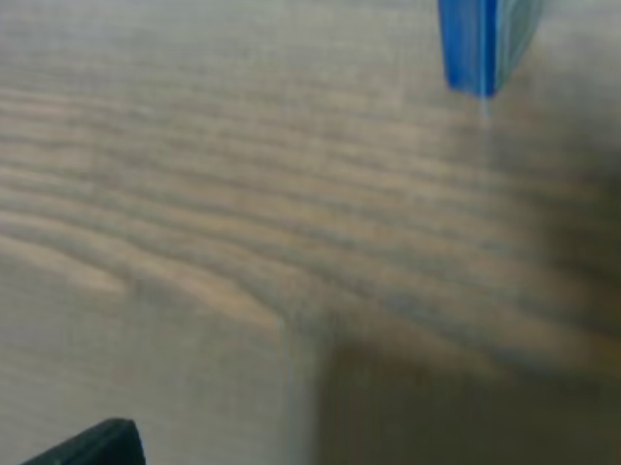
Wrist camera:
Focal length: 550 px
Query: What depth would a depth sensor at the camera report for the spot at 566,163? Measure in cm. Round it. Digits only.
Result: 17
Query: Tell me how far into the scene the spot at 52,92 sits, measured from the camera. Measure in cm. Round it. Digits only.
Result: 26
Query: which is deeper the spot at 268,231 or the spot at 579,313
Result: spot at 268,231
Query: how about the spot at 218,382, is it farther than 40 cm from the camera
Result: no
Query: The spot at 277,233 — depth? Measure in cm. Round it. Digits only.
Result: 19
